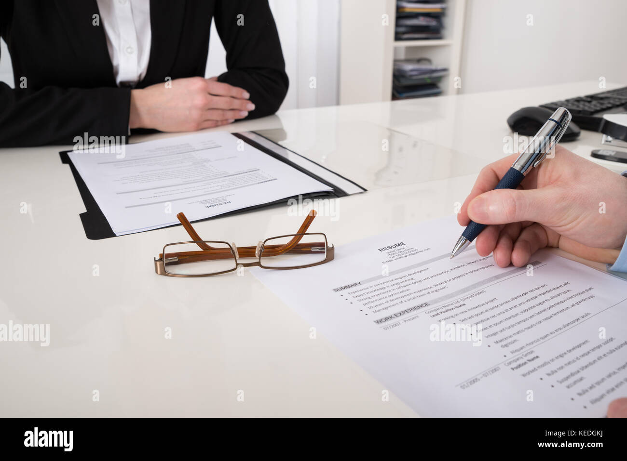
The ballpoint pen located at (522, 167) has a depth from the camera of 0.521 m.
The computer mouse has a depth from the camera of 0.846 m.
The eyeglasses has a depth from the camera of 0.520 m.
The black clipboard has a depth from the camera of 0.570 m.
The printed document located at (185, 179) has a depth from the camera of 0.672 m.
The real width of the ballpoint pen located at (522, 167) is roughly 0.013 m.
